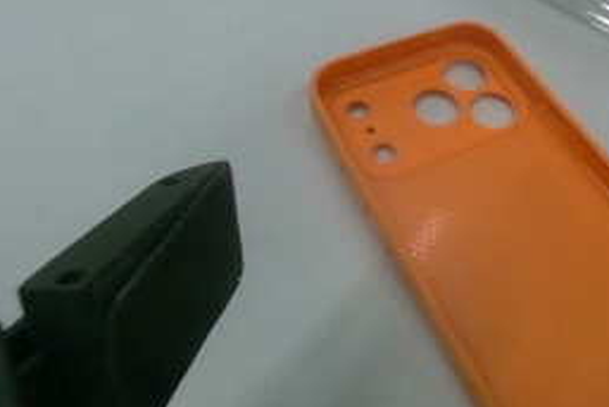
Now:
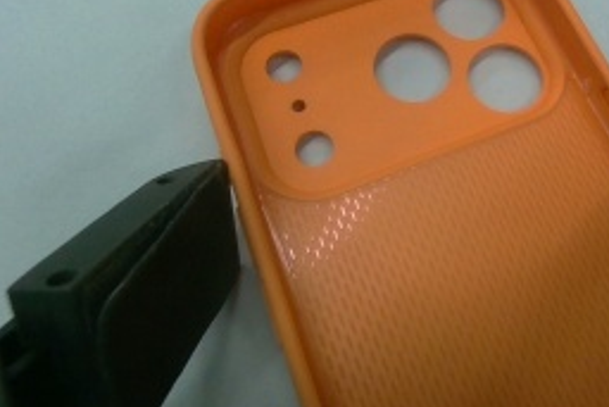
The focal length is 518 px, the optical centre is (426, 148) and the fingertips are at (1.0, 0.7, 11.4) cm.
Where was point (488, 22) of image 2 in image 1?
[477, 81]
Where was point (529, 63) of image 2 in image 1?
[504, 102]
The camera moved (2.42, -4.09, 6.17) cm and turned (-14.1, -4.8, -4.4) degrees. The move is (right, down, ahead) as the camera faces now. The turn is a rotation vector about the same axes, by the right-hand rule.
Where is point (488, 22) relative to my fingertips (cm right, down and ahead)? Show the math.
In image 1: (477, 81)
Lens distortion: small
With the camera's turn undone = (477, 81) rotated by (14.1, 4.8, 4.4) degrees = (537, -51)
Shift in y = -51 − 22 = -73 px
Pixels from centre = -51 − 148 = -199 px
Depth = (focal length × move down − pixels from centre × move ahead) / shift = (518 × (-4.09) − (-199) × 6.17) / (-73) = (-2118.62 − (-1227.83)) / (-73) = -890.79 / (-73) = 12.2 cm
Right of the camera = (x − centre x) × depth / focal length = (488 − 426) × 12.2 / 518 = 1.5 cm
Down from the camera = (y − centre y) × depth / focal length = (22 − 148) × 12.2 / 518 = -3.0 cm
Offset = (right, down, depth) − fingertips = (1.5, -3.0, 12.2) − (1.0, 0.7, 11.4) = (0.5, -3.7, 0.8) cm
Between the fingers? no
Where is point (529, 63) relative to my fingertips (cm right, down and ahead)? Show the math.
In image 1: (504, 102)
Lens distortion: small
With the camera's turn undone = (504, 102) rotated by (14.1, 4.8, 4.4) degrees = (563, -26)
Shift in y = -26 − 63 = -89 px
Pixels from centre = -26 − 148 = -174 px
Depth = (focal length × move down − pixels from centre × move ahead) / shift = (518 × (-4.09) − (-174) × 6.17) / (-89) = (-2118.62 − (-1073.58)) / (-89) = -1045.04 / (-89) = 11.7 cm
Right of the camera = (x − centre x) × depth / focal length = (529 − 426) × 11.7 / 518 = 2.3 cm
Down from the camera = (y − centre y) × depth / focal length = (63 − 148) × 11.7 / 518 = -1.9 cm
Offset = (right, down, depth) − fingertips = (2.3, -1.9, 11.7) − (1.0, 0.7, 11.4) = (1.3, -2.6, 0.3) cm
Between the fingers? no
